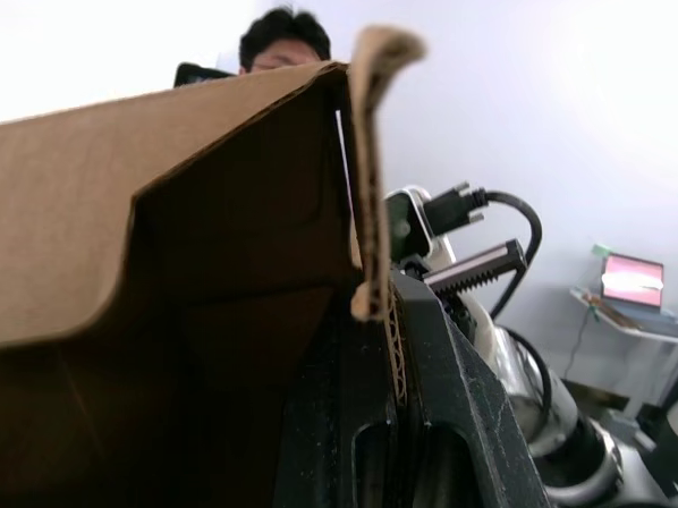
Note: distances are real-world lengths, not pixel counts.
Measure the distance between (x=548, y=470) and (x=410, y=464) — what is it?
293 millimetres

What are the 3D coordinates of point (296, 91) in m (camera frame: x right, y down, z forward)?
(-0.006, -0.023, 0.064)

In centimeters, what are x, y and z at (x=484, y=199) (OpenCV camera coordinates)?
(7.6, -2.9, 23.5)

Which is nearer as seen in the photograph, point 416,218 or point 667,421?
point 416,218

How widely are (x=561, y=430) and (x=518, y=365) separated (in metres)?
0.05

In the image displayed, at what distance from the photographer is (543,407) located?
27.5 cm

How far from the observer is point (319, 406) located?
0.06 metres

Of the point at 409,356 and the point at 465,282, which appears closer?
the point at 409,356

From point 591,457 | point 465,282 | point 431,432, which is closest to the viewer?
point 431,432

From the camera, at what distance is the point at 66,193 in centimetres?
6.1

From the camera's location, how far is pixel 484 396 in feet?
0.21

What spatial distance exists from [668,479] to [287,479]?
365 millimetres

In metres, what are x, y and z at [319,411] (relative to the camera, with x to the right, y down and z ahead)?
(-0.003, 0.022, 0.062)

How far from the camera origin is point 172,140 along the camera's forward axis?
0.06m

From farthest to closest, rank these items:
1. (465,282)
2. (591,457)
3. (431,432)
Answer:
(591,457), (465,282), (431,432)

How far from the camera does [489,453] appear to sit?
0.06 metres

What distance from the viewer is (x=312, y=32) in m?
0.95

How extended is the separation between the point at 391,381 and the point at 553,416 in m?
0.27

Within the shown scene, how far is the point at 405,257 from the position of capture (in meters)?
0.24

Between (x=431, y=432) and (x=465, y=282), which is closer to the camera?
(x=431, y=432)

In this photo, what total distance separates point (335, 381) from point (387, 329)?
12mm

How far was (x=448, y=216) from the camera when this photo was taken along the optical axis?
237mm
